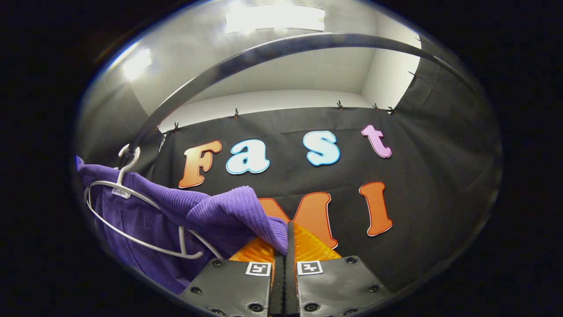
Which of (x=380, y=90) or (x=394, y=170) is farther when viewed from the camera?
(x=380, y=90)

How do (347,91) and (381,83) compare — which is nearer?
(381,83)

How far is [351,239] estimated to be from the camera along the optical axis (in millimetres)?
392

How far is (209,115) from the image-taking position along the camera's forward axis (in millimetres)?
1445

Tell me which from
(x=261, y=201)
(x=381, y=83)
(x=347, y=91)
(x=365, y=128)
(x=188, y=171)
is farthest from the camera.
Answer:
(x=347, y=91)

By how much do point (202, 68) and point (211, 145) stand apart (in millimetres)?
1599

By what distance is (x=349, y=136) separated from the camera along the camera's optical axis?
649 millimetres

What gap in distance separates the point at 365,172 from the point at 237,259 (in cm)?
59.9

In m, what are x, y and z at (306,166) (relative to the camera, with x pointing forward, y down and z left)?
(0.559, 0.021, -0.095)

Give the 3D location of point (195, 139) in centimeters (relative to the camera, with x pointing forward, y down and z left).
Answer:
(67.6, -14.2, 48.9)

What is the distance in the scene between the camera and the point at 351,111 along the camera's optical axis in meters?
0.791

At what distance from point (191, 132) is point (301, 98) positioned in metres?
1.517

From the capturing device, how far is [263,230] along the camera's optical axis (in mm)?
88

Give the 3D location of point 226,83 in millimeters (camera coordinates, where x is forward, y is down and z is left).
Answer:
(1633, -1299, 822)

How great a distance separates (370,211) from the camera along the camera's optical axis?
0.436 m

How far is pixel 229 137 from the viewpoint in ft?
2.233

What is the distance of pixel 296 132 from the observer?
26.28 inches

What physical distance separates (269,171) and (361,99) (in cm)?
230.0

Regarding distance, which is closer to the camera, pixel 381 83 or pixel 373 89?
pixel 381 83

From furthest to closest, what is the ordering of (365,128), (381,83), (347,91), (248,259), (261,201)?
(347,91) > (381,83) > (365,128) > (261,201) > (248,259)

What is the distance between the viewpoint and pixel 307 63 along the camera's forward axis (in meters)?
1.498

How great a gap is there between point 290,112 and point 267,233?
786 mm

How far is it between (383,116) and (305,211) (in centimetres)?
93.8
